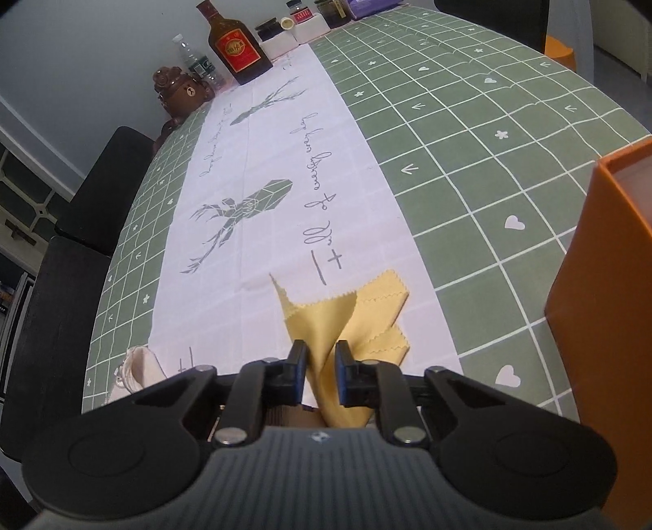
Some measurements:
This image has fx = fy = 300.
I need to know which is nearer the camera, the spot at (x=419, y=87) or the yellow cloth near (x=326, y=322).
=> the yellow cloth near (x=326, y=322)
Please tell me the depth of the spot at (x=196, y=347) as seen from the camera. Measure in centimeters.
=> about 26.5 cm
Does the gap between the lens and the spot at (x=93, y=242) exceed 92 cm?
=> no
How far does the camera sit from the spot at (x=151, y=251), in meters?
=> about 0.403 m
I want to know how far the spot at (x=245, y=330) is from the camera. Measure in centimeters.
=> about 24.8 cm
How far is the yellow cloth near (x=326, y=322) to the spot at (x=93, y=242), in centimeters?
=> about 57.7 cm
